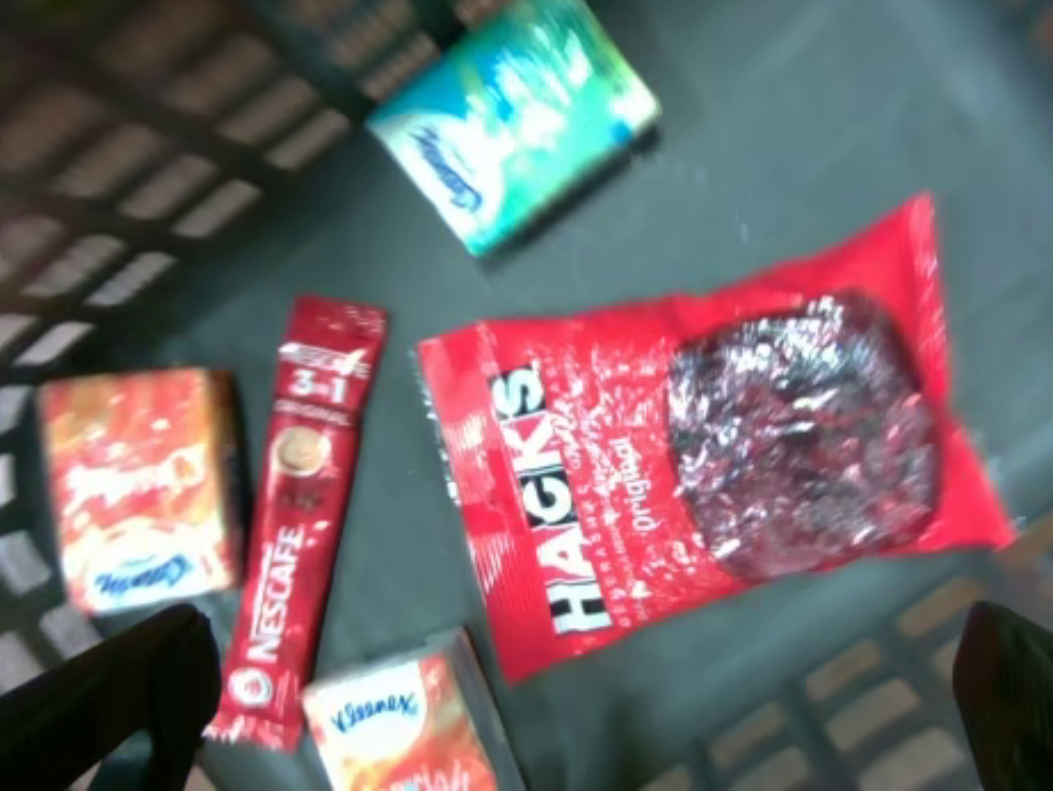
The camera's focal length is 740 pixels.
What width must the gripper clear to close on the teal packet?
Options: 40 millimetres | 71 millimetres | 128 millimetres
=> 71 millimetres
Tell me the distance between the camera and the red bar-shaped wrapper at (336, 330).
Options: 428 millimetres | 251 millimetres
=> 251 millimetres
